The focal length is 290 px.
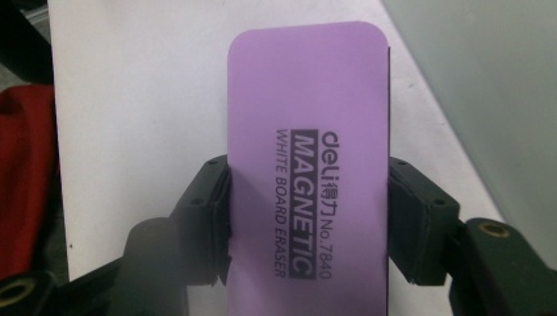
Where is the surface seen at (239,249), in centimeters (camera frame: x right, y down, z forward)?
(-1.1, 2.6, 8.2)

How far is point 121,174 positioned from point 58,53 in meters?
0.09

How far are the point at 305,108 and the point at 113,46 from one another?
143 mm

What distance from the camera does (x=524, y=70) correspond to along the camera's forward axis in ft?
0.33

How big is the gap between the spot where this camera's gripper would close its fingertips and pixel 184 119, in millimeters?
72

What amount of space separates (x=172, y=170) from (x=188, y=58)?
0.207 ft

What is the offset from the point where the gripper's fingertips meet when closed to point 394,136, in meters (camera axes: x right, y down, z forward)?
(0.046, -0.017, 0.022)

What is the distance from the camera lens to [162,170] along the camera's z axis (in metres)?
0.14

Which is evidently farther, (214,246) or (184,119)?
(184,119)

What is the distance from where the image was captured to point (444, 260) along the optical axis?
0.07 metres

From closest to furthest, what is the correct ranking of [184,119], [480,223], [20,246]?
1. [480,223]
2. [184,119]
3. [20,246]

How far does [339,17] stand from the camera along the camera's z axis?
0.15 meters

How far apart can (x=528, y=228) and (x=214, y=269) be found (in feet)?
0.40

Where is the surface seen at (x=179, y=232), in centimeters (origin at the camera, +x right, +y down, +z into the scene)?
(-2.3, 1.7, 6.6)

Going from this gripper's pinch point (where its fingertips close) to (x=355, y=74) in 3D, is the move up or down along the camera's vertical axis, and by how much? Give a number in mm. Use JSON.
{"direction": "up", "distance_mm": 29}

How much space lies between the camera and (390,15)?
15.0cm

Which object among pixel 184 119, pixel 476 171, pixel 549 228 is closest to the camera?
pixel 549 228

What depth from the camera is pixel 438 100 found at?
13.5 centimetres

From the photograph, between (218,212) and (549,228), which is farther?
(549,228)

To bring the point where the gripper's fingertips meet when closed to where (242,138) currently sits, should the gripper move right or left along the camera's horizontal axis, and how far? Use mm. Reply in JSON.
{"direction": "left", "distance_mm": 19}

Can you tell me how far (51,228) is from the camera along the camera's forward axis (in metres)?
0.20

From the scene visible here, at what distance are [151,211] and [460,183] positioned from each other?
142mm

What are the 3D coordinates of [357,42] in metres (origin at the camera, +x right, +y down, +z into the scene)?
(0.022, -0.032, 0.078)

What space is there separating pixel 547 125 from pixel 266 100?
99 millimetres

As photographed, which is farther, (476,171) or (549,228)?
(476,171)

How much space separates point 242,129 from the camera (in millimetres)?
83

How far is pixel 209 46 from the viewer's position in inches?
6.20
